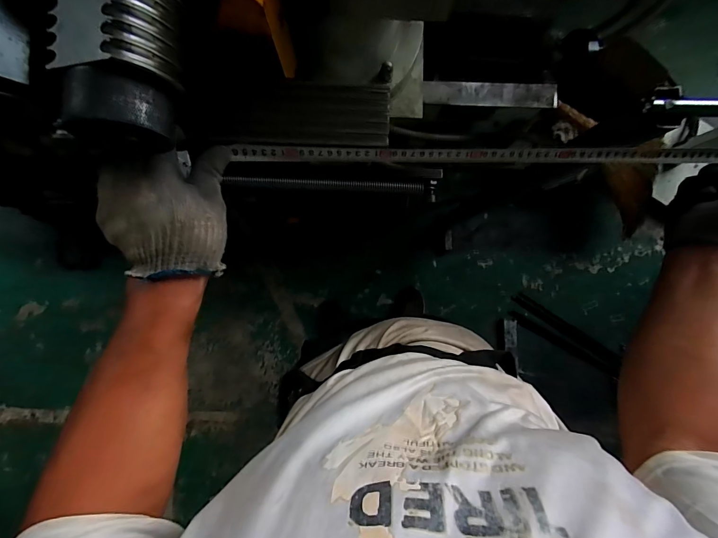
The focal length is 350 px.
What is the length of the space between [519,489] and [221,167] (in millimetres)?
363

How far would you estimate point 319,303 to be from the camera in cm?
144.4

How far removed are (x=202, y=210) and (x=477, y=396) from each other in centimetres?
28.9

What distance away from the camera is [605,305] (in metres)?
1.53

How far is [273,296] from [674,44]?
208.2cm

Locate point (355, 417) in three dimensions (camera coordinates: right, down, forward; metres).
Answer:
(-0.002, 0.111, 0.262)

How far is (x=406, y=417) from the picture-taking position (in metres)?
0.26

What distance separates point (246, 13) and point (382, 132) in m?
0.16

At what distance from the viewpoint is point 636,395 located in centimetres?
37.6

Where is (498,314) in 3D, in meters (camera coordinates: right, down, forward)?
(0.581, 0.190, 1.465)

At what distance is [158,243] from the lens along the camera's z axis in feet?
1.02

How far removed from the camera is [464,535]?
170 mm

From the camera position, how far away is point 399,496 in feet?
0.61

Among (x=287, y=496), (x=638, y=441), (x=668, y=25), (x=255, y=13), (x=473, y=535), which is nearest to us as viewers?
(x=473, y=535)

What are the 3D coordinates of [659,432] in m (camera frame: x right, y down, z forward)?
(0.298, 0.162, 0.348)

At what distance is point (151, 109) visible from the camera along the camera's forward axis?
9.72 inches

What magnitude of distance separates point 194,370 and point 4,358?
71.4 cm

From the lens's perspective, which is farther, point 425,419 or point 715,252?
point 715,252

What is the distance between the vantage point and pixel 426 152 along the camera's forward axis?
1.256 feet

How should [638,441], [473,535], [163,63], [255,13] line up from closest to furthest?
1. [473,535]
2. [163,63]
3. [255,13]
4. [638,441]

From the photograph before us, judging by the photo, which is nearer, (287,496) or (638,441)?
(287,496)

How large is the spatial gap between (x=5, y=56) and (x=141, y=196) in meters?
0.12

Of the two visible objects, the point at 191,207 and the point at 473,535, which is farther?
the point at 191,207
